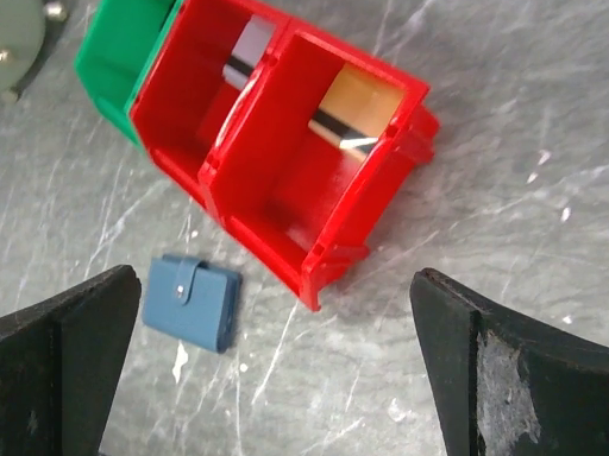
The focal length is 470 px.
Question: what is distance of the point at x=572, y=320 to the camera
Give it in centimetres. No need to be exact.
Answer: 30 cm.

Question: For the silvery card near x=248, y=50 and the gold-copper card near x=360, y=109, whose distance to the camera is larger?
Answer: The silvery card.

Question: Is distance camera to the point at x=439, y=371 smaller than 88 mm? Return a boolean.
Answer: False

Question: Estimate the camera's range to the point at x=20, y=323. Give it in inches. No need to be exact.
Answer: 4 in.

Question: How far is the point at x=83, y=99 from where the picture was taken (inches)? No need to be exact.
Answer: 24 in.

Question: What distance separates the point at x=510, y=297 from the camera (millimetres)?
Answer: 318 mm.

